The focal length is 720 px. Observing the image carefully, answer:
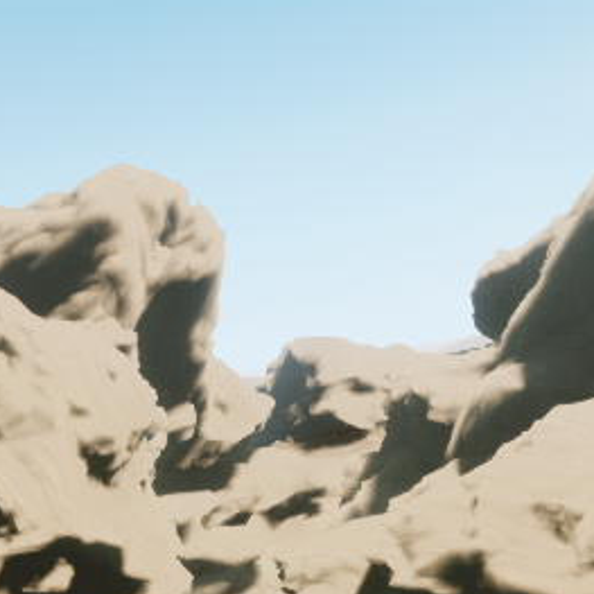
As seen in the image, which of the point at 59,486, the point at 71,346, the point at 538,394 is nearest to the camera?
the point at 59,486

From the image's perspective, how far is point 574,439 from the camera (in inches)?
1926

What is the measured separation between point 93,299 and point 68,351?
15.9 metres

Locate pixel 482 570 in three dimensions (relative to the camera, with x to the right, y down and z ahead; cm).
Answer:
(1019, 1497, 3983)

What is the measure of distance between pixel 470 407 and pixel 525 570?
34.0 m

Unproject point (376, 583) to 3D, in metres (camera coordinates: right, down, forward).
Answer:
(5.03, 18.11, 46.06)

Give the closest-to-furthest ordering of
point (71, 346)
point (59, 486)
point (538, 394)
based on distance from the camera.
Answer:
1. point (59, 486)
2. point (71, 346)
3. point (538, 394)

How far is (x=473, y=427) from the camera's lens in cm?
6833

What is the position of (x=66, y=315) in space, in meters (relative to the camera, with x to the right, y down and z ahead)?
(-21.72, 1.69, 68.85)

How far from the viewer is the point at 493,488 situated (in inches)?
1744

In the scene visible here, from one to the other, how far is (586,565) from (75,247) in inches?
2125

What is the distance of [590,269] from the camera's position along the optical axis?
2716 inches

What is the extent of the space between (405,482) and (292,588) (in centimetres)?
3332

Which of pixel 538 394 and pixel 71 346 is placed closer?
pixel 71 346

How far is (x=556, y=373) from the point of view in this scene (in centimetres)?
6647

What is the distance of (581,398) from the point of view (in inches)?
2494

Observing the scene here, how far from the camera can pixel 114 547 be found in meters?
42.0

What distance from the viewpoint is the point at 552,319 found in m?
74.1

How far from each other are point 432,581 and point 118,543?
1791cm

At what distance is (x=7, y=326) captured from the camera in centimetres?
5480

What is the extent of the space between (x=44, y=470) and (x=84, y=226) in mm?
32557

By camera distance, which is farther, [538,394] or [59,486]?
[538,394]
